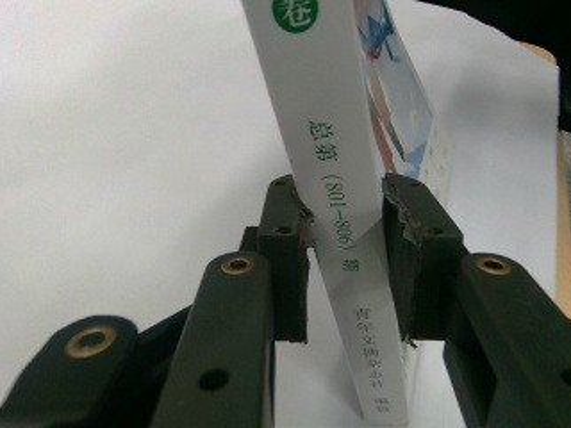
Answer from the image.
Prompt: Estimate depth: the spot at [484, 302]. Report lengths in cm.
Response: Roughly 6.0cm.

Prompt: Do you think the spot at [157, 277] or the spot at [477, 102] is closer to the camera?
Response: The spot at [157, 277].

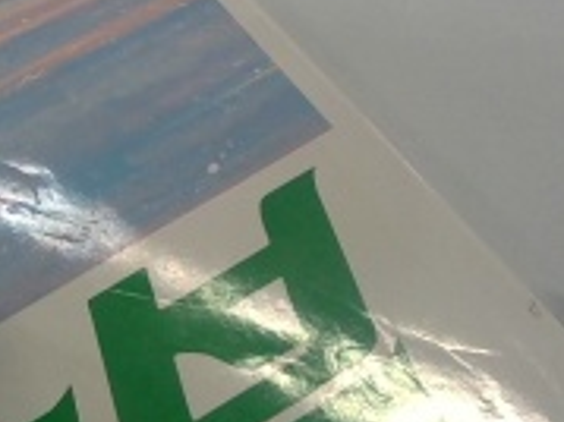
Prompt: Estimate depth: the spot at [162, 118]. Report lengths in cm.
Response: Roughly 10.9cm.

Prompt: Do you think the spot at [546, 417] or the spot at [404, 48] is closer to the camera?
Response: The spot at [546, 417].

